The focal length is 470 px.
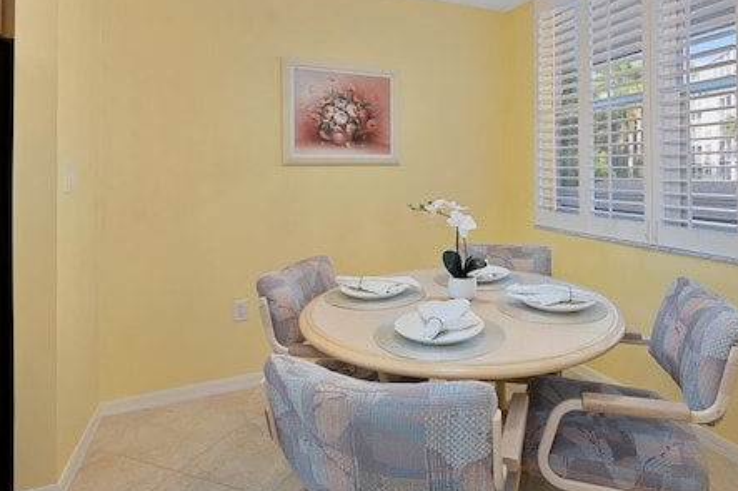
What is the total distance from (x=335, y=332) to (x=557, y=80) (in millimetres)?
2417

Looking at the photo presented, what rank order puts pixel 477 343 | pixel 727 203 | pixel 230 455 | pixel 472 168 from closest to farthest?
pixel 477 343 < pixel 727 203 < pixel 230 455 < pixel 472 168

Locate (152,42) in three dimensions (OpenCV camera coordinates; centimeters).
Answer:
(-116, -112, 270)

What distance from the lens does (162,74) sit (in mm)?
2737

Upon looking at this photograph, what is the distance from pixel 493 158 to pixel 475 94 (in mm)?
514

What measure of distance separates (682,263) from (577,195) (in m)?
0.84

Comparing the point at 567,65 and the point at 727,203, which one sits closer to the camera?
the point at 727,203

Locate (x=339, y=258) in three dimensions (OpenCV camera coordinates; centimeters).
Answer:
(-18, 8, 318)

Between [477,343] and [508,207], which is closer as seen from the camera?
[477,343]

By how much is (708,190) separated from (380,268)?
2.01 metres

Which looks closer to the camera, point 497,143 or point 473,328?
point 473,328

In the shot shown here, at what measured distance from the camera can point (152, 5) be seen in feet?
8.81

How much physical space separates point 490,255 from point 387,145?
1.12 meters

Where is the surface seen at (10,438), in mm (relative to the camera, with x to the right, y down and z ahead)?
(-1375, 742, 2127)

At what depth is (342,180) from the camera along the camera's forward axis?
3.12m

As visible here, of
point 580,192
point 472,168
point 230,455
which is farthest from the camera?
point 472,168

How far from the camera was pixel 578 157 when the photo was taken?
2.83 meters

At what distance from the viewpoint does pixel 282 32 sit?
2910 millimetres

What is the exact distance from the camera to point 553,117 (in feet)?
9.97

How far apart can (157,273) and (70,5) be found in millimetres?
1377

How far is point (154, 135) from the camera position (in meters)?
2.76

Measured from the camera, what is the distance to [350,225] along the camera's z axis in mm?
3181

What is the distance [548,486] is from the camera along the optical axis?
1939 millimetres
